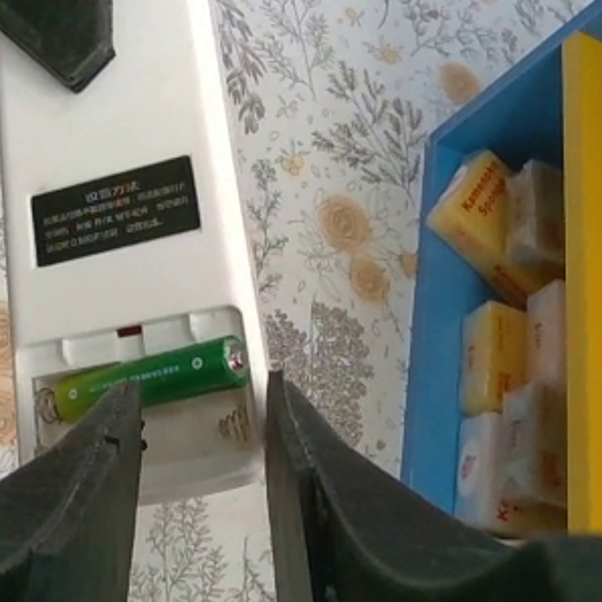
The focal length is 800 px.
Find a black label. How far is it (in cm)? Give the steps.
Location: (144, 205)
Opposite edges: (35, 231), (195, 191)
Span in pixels = √((195 - 35)² + (231 - 191)²) = 165 px
True span ≈ 3.6 cm
Depth = focal length · true span / span in pixels = 800 · 3.6 / 165 = 17.5 cm
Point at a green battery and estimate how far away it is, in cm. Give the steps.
Location: (203, 368)
Opposite edges: (56, 401), (245, 359)
Span in pixels = √((245 - 56)² + (401 - 359)²) = 194 px
True span ≈ 4.0 cm
Depth = focal length · true span / span in pixels = 800 · 4.0 / 194 = 16.5 cm
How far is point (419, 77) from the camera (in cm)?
59.9
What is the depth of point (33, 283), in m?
0.169
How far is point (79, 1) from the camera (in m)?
0.176
